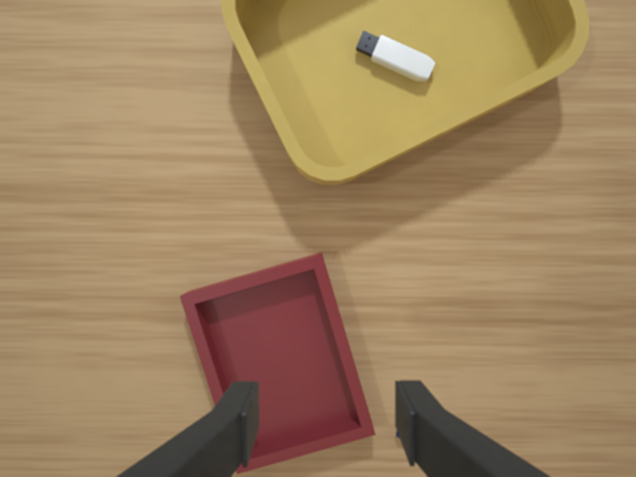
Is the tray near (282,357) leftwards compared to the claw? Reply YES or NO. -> YES
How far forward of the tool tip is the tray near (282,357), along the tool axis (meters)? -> 0.121m
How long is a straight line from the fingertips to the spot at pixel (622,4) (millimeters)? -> 319mm
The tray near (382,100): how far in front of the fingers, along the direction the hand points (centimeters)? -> 11.9cm
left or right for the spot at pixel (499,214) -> Right
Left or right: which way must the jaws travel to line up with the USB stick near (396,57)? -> Right
